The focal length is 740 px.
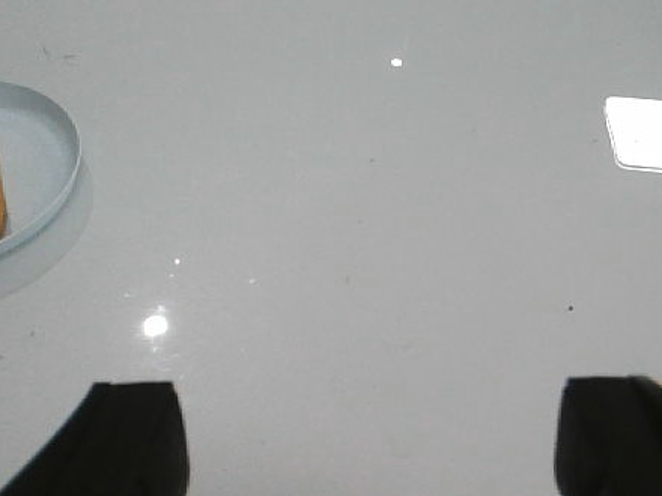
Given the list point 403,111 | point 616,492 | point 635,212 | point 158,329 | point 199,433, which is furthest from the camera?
point 403,111

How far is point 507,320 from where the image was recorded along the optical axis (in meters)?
0.484

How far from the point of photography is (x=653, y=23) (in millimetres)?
702

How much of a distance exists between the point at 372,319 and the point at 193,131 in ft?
0.722

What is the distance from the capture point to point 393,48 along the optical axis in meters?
0.663

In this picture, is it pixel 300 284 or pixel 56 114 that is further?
pixel 56 114

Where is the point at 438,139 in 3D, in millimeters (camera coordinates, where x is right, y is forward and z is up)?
(86, 590, 88)

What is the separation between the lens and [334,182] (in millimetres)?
555

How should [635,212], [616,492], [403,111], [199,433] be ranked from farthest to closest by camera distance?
[403,111], [635,212], [199,433], [616,492]

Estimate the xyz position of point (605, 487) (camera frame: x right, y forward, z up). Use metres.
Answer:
(0.033, 0.090, -0.029)

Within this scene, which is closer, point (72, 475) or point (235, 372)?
point (72, 475)

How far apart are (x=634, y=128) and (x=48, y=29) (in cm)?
51.0

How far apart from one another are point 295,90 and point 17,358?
0.302 meters

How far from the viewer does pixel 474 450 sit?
0.428 metres

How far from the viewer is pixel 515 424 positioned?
0.438 meters

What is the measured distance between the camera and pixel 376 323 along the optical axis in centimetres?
47.9

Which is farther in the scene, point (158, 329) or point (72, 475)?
point (158, 329)

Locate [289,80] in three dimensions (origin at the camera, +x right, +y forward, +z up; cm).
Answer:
(-3.5, 63.0, 14.3)

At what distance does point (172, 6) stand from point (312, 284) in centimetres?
34.3

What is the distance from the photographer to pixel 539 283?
50.3 cm

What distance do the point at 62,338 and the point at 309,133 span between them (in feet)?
0.796

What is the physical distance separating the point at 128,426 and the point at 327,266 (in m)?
0.407

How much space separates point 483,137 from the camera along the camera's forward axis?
1.943ft
